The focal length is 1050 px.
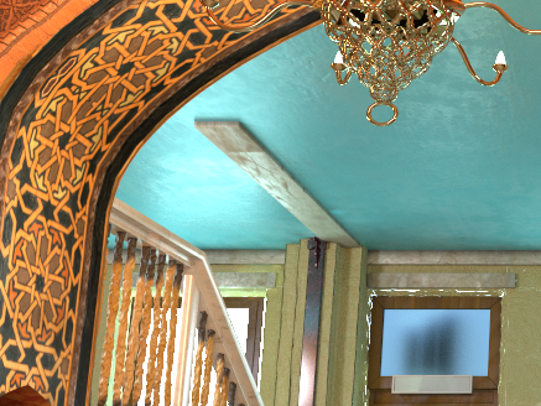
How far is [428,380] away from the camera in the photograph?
12166 millimetres

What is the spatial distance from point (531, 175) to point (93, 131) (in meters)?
4.67

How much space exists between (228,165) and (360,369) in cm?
343

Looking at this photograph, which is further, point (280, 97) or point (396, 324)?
point (396, 324)

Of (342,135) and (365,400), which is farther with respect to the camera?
(365,400)

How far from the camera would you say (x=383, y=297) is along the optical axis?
1266 centimetres

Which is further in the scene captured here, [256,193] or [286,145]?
[256,193]

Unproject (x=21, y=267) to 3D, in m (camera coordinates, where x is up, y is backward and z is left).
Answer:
(-0.31, -5.45, 1.05)

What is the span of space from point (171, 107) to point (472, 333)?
6.90 m

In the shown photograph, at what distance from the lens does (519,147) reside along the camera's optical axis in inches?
347

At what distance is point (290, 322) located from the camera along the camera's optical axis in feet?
40.9

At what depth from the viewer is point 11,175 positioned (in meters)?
5.41

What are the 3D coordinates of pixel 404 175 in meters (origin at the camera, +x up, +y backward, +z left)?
(0.27, -9.85, -1.13)

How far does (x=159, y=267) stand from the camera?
7.05m

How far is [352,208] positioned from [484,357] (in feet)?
8.38

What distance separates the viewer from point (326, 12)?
3.88 metres

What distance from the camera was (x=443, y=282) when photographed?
40.4 feet

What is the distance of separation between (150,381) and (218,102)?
252 centimetres

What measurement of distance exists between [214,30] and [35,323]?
166 cm

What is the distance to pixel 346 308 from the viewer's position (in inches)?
484

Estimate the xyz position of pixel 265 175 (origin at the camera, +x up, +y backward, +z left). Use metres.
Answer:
(0.25, -10.11, 0.05)

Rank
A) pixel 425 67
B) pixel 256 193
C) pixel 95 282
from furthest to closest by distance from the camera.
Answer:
1. pixel 256 193
2. pixel 95 282
3. pixel 425 67

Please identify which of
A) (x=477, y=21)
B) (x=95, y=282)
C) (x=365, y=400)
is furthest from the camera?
(x=365, y=400)
